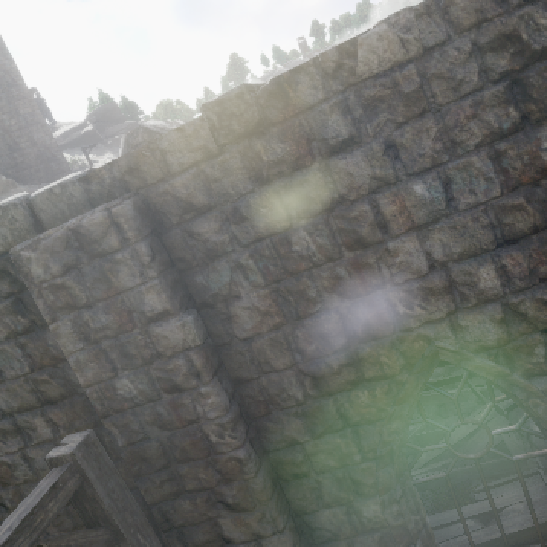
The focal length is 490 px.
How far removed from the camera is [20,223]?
4766mm

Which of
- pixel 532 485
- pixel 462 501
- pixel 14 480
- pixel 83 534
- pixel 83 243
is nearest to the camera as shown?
pixel 83 534

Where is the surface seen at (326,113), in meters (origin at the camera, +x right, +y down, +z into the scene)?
(0.43, -1.28, 3.83)

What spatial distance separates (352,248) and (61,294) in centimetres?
266

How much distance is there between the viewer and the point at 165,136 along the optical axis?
4225 millimetres

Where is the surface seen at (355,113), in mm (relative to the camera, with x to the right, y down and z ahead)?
(658, -1274, 3773)

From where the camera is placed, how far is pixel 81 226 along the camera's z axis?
4.38 metres

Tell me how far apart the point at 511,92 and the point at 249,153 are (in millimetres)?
2106

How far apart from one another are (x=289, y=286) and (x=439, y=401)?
7033mm

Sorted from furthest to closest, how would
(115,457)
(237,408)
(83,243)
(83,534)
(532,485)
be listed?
(532,485) → (115,457) → (237,408) → (83,243) → (83,534)

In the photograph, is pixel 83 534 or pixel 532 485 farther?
pixel 532 485

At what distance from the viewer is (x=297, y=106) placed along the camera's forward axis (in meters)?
3.87

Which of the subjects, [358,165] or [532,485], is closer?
[358,165]

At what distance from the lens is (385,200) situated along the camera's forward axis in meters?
3.95

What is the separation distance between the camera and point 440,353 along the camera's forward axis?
4.35m

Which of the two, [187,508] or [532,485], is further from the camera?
[532,485]

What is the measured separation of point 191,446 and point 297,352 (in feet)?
4.57

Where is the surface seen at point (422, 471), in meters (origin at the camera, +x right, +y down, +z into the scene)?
(2.67, 3.49, 8.61)

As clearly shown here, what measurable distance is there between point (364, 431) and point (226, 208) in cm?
253

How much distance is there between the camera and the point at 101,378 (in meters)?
4.90

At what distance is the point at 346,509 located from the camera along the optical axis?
520 cm

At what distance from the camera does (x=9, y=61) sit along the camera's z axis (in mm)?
38048

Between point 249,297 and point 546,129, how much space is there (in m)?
2.86
